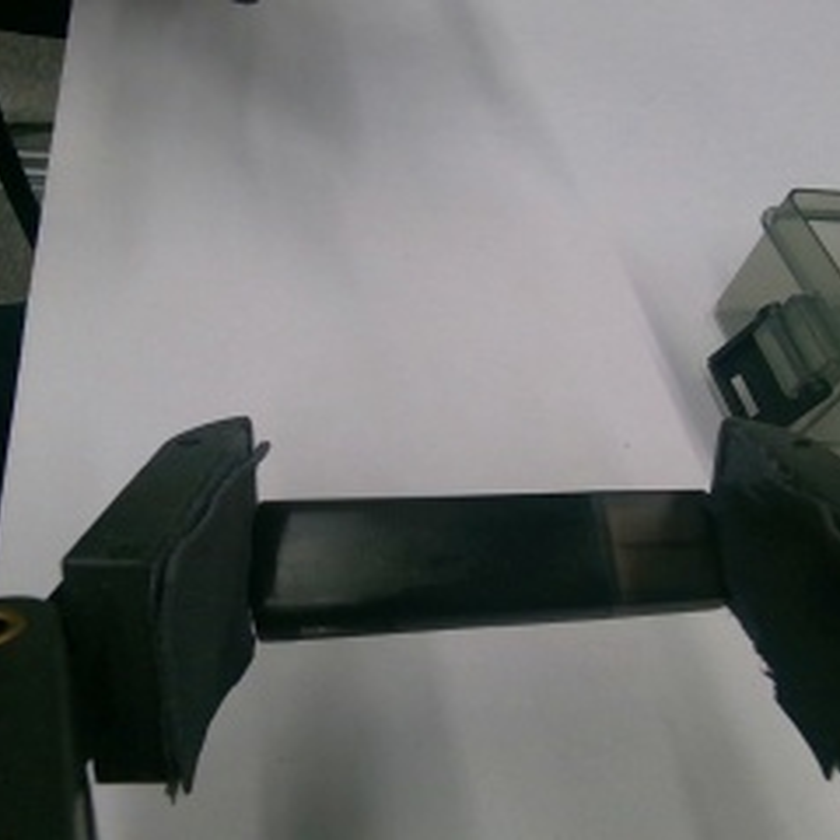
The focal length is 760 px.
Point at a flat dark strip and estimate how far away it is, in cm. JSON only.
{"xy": [477, 561], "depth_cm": 8.5}
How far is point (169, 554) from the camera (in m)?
0.063
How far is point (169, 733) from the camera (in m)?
0.063
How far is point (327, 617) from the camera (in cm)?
8.2
